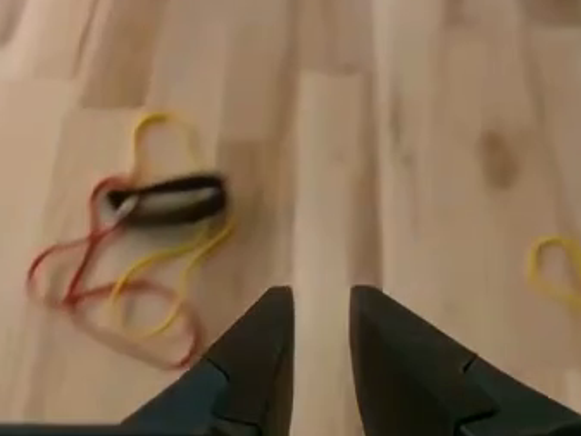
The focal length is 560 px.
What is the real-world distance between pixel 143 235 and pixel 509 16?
25.7 cm

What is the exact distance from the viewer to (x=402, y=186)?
0.293m

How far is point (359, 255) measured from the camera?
0.905 ft

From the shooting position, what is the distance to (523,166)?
0.981 ft

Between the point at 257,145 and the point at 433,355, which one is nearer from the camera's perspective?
the point at 433,355

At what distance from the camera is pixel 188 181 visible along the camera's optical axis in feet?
0.915

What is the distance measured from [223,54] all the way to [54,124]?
0.106 metres

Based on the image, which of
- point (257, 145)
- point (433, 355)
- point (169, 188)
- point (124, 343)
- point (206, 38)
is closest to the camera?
point (433, 355)

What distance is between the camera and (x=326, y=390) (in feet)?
0.811

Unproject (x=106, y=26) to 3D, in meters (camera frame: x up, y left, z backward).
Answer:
(0.119, 0.115, -0.345)

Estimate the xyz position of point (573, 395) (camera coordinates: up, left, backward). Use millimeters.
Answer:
(-78, -124, -247)

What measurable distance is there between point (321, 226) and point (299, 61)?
0.358 feet

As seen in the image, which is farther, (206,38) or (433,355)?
(206,38)

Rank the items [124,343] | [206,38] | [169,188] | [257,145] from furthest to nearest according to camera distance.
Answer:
[206,38] > [257,145] > [169,188] > [124,343]

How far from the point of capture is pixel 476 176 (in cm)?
29.6

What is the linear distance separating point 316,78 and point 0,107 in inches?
7.21

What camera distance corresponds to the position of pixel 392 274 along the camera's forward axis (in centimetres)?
27.2

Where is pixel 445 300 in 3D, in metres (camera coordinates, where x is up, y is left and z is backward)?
(-0.039, -0.073, -0.266)

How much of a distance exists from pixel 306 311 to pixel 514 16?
9.04 inches

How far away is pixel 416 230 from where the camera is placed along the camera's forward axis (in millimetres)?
282

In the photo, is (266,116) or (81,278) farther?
(266,116)

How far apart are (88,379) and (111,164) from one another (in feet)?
0.374

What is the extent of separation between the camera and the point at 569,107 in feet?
1.037
